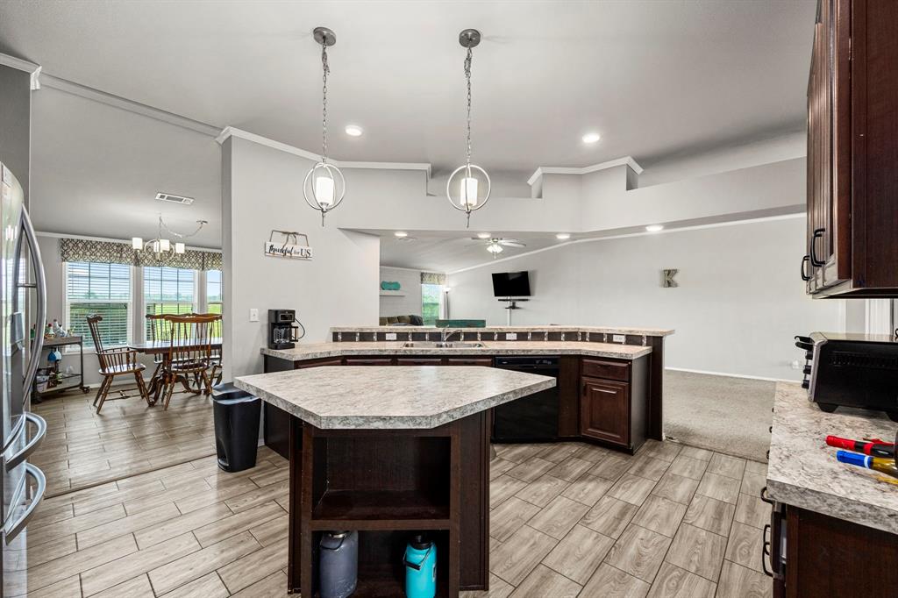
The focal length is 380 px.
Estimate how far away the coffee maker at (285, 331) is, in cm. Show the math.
Opposite edges: (283, 309), (283, 349)
True size across the line of sight: about 35.2 cm
Size in pixels = 349 - 309 = 40 px
Depth = focal length * true size / size in pixels = 380 * 35.2 / 40 = 334.4 cm
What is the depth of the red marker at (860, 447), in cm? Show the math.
Opposite edges: (825, 438), (893, 451)
True size across the line of sight: about 17.9 cm
Size in pixels = sqrt((893 - 825)^2 + (451 - 438)^2) = 69 px
Depth = focal length * true size / size in pixels = 380 * 17.9 / 69 = 98.6 cm
